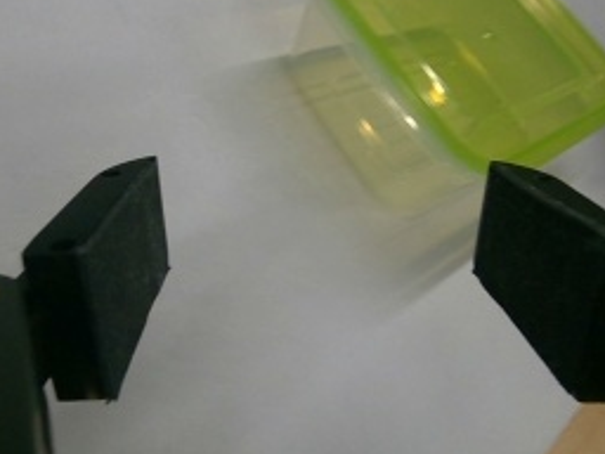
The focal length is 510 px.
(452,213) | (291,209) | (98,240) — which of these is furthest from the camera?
(452,213)

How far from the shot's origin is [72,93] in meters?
0.164

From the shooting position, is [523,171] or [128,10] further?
[128,10]

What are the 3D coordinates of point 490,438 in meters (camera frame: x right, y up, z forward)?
(0.063, -0.071, 0.176)

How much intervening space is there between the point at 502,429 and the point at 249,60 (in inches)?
6.66

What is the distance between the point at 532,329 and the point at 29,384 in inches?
3.15

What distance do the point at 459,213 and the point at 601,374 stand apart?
0.488ft

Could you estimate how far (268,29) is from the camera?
22.6cm

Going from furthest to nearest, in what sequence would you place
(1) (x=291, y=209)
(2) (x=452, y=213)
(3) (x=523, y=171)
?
(2) (x=452, y=213) > (1) (x=291, y=209) > (3) (x=523, y=171)

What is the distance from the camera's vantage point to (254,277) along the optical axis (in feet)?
0.536

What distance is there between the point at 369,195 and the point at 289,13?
3.94 inches

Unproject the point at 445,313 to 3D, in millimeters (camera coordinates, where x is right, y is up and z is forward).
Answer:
(53, -32, 194)

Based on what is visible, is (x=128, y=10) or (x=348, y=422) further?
(x=128, y=10)

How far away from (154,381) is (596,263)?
0.107 metres

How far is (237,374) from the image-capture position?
146mm

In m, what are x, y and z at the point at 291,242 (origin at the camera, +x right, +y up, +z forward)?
(-0.004, -0.005, 0.177)

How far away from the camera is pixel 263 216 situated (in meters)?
0.177

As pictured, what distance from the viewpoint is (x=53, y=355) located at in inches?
2.91

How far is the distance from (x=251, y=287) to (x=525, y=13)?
0.197 meters

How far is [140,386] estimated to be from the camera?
0.133 m

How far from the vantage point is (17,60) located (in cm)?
16.0

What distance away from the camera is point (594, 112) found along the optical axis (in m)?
0.231

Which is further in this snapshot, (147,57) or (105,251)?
(147,57)
